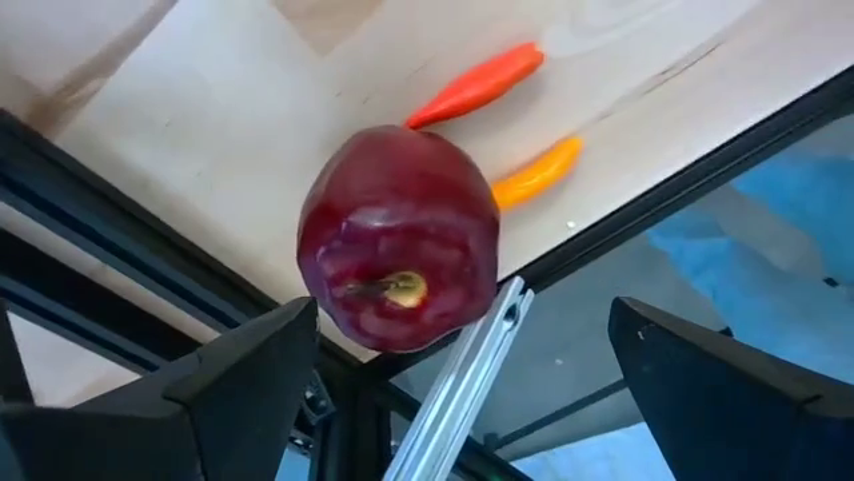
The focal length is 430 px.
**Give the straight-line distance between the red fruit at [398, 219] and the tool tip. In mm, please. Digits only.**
37

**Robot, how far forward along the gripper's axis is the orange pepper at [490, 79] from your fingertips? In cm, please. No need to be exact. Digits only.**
9

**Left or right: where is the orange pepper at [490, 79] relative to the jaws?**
right

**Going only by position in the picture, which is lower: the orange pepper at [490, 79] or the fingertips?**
the fingertips

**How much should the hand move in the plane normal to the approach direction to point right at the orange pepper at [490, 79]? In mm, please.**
right 13; up 58

